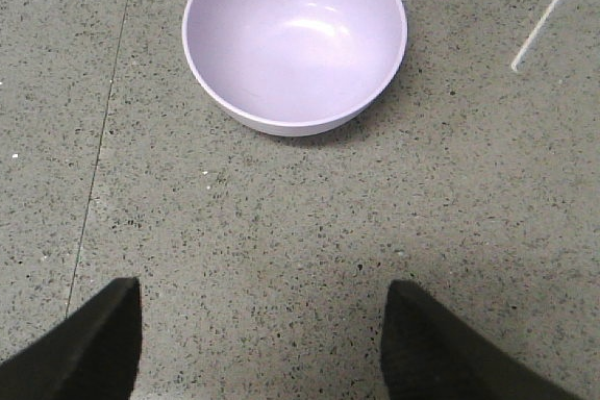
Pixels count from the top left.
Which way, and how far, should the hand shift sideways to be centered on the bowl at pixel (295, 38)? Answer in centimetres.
right: 2.3 centimetres
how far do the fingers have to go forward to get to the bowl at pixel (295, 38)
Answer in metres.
about 0.273 metres
